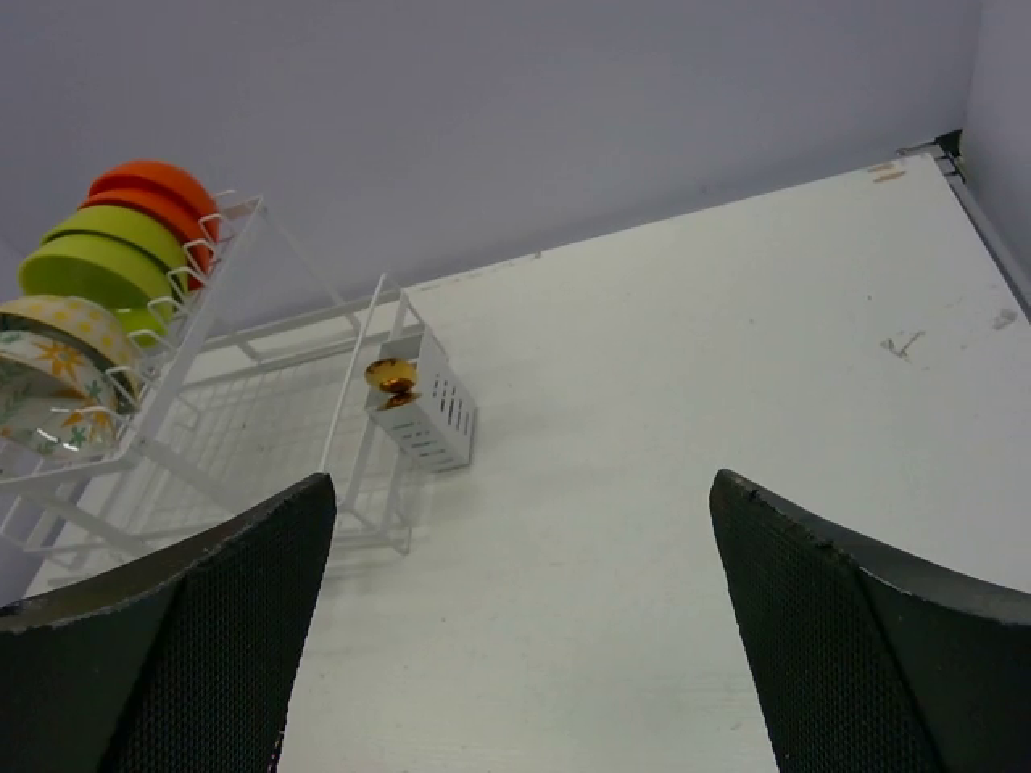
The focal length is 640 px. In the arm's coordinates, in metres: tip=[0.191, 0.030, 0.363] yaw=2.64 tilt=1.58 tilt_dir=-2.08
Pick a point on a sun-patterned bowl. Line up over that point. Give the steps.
Sun-patterned bowl: at (84, 321)
Spot straight below the gripper: (737, 760)
Gap right in the image ~ -0.362 m
Gap up in the image ~ 0.250 m
Image right, in the arm's axes = (cos(yaw), sin(yaw)) = (cos(2.64), sin(2.64)) = (-0.877, 0.481)
Image up, in the arm's axes = (-sin(yaw), cos(yaw)) = (-0.481, -0.877)
Move = gap right * image right + gap up * image up = -0.362 * (-0.877, 0.481) + 0.250 * (-0.481, -0.877) = (0.197, -0.393) m
Target = tip + move = (0.191, 0.030) + (0.197, -0.393) = (0.388, -0.363) m
Distance to move = sqrt(0.197**2 + (-0.393)**2) = 0.440 m
Lined up before the move (within 0.02 m)? 0.440 >= 0.02, so no
